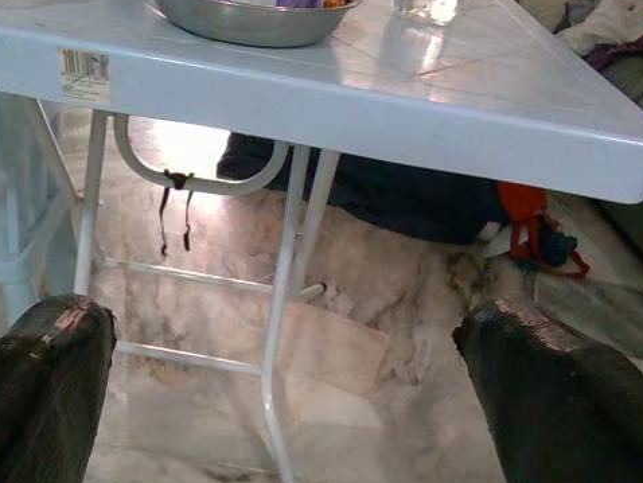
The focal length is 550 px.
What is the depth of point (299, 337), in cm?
120.3
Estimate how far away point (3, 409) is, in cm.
6.3
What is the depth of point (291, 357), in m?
1.155
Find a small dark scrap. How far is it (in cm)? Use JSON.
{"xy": [587, 433], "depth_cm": 6.9}
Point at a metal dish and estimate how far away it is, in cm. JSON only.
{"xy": [206, 16], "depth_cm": 35.6}
